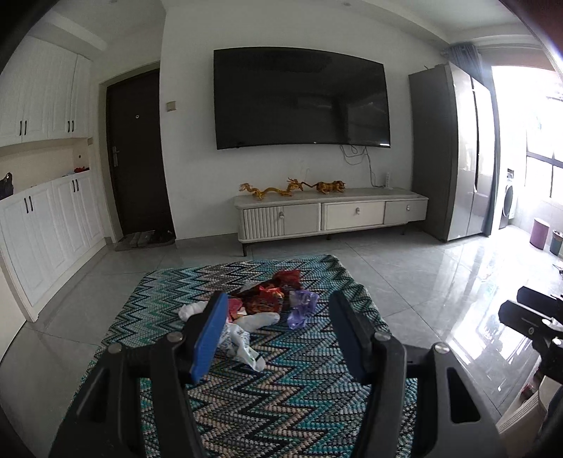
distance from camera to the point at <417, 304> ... 1.0 m
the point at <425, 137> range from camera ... 1.6 m
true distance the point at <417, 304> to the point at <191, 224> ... 1.8 m
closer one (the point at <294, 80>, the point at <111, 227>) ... the point at <294, 80>
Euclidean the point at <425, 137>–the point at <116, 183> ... 3.5 m
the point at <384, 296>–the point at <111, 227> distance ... 2.8 m
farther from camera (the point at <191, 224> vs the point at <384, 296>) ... the point at <191, 224>
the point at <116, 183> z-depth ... 2.0 m
